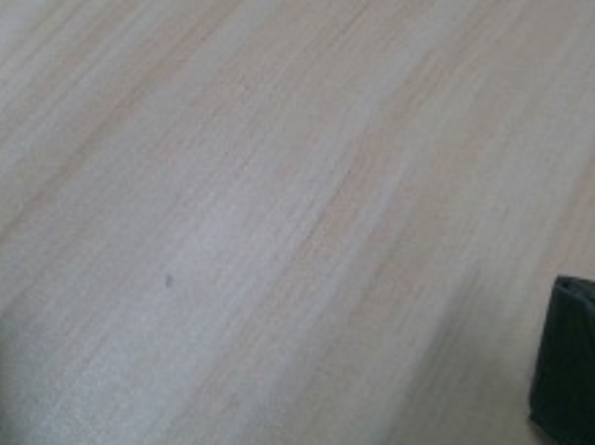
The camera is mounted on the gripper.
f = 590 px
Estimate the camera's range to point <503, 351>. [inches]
4.3 inches.

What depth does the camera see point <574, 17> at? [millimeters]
159 millimeters.

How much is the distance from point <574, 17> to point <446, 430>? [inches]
4.3 inches.

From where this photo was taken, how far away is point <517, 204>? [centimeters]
12.7 centimeters.

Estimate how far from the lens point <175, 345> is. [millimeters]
99 millimeters.

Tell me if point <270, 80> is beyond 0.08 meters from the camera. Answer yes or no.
Yes.

